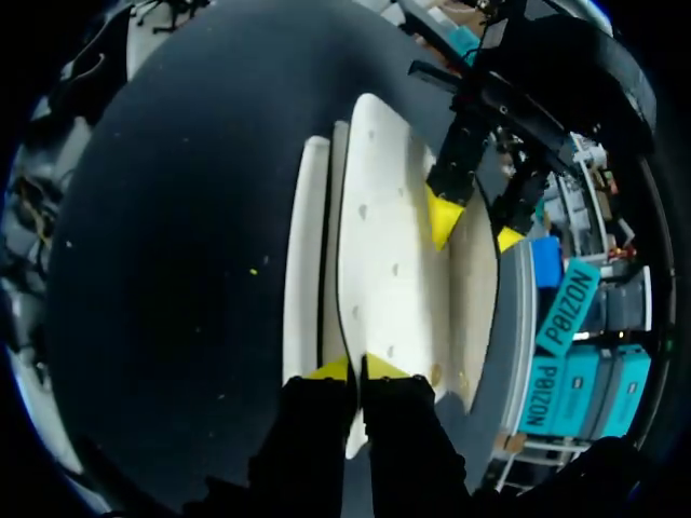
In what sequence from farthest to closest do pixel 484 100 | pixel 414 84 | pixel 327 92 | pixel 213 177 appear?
1. pixel 414 84
2. pixel 327 92
3. pixel 213 177
4. pixel 484 100

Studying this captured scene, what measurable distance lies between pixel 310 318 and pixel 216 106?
0.531 ft

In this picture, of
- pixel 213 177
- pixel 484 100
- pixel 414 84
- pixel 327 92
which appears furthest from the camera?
pixel 414 84

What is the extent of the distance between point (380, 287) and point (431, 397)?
6.8cm

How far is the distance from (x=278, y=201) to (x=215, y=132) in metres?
0.068

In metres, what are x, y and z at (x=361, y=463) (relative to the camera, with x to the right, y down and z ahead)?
(0.004, 0.170, 0.147)

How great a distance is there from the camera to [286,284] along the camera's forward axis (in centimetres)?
13.4

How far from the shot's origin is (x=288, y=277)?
0.134m

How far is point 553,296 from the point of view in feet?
2.048

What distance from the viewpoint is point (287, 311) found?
0.132 meters

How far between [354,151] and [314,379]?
0.359 feet

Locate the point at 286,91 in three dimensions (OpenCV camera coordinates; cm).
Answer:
(-5.8, -14.8, 14.2)

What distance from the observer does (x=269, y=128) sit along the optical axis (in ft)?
0.436

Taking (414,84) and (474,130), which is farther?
(414,84)

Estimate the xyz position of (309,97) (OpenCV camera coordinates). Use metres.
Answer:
(-0.041, -0.148, 0.155)

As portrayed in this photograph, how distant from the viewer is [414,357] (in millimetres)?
144

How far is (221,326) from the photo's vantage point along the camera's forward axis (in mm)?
107

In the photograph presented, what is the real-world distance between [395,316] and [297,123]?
0.157 meters

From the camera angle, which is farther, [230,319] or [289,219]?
[289,219]

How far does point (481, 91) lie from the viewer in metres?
0.082

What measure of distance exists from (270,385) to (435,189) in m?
0.156

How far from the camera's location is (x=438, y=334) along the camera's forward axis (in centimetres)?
15.9

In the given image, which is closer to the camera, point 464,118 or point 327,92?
point 464,118
